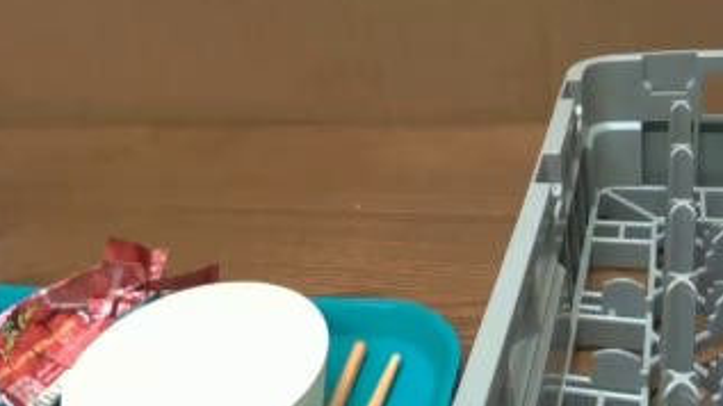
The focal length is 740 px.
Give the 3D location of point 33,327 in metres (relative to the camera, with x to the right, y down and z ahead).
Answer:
(-0.185, 0.070, 0.418)

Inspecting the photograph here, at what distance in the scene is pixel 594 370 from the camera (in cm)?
33.2

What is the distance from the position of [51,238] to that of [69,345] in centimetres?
18.8

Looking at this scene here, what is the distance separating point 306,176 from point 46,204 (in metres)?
0.23

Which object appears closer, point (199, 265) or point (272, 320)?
point (272, 320)

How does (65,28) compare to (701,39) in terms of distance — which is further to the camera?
(65,28)

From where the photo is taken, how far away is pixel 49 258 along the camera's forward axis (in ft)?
1.81

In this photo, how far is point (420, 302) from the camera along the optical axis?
42.9 cm

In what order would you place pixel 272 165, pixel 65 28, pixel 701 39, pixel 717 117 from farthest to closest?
1. pixel 65 28
2. pixel 272 165
3. pixel 701 39
4. pixel 717 117

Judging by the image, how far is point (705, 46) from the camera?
551mm

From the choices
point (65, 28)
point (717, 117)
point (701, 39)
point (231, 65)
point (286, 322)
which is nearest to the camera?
point (286, 322)

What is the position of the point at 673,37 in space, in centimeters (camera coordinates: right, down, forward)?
(23.7, -12.5, 55.7)

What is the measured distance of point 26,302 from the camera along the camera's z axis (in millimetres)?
420

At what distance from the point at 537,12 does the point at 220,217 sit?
0.30 metres

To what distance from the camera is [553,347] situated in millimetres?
316

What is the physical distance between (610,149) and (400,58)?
0.808ft

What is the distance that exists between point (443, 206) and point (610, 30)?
0.645 feet

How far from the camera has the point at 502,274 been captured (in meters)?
0.26

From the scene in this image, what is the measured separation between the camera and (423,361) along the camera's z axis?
0.38 metres

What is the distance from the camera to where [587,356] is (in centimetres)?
35.7

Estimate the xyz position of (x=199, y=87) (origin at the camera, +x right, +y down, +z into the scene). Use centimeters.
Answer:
(-16.1, -11.5, 74.2)

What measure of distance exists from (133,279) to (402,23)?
323 mm

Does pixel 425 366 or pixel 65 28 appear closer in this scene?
pixel 425 366
